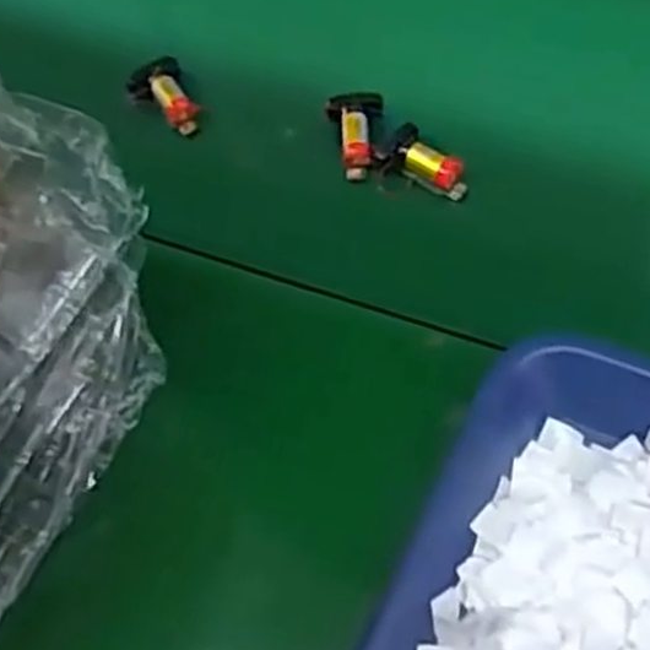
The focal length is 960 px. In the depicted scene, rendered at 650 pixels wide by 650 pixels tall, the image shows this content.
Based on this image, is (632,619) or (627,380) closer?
(632,619)

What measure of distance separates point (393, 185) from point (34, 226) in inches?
10.47

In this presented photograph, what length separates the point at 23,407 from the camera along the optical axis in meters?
0.338

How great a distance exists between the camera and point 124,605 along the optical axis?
52.9 cm

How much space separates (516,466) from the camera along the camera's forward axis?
44.0 cm

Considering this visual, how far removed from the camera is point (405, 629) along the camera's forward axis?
398 mm

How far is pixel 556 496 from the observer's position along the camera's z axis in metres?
0.428

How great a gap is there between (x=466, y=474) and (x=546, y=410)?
0.198 feet

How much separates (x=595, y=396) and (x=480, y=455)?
66 mm

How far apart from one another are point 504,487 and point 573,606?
0.061 m

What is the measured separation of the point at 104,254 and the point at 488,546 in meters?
0.210

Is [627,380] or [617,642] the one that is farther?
[627,380]

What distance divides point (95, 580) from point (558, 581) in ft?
0.809

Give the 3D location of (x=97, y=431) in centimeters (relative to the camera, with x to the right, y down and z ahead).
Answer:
(-10.5, 4.9, 46.0)

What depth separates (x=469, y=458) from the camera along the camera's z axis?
422 millimetres

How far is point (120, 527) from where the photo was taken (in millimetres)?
527

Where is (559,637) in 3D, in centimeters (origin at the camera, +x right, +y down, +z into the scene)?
(9.7, 12.9, 39.6)

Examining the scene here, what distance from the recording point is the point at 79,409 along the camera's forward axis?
0.435 metres

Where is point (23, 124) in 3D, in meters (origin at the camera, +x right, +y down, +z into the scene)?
(-0.095, -0.064, 0.313)

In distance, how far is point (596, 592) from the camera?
1.318 ft
